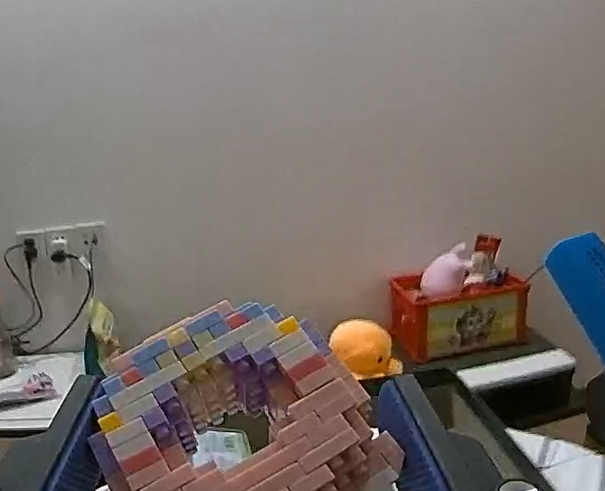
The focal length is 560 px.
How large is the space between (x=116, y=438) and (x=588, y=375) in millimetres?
1924

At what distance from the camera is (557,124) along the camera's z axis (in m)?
1.492

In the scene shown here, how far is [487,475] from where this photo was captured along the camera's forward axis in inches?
3.34

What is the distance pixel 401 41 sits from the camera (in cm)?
137.7

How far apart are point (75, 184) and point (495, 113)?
113.7cm

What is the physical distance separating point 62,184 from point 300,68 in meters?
0.670

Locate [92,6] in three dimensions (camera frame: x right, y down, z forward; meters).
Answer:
(-0.515, -0.603, 1.236)

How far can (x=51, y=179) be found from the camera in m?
1.302

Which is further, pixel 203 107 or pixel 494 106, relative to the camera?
pixel 494 106

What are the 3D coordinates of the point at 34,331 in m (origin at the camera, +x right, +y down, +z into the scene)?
(-0.708, 0.233, 1.350)

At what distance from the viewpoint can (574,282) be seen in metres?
0.134

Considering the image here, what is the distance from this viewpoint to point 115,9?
124.7 centimetres

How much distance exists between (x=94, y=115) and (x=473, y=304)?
104.2 cm

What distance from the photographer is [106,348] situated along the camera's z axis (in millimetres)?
1233

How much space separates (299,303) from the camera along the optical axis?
146.3 centimetres

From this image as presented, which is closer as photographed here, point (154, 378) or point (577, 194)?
point (154, 378)

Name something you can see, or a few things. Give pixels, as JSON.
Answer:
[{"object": "ring-shaped brick model", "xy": [246, 451]}]
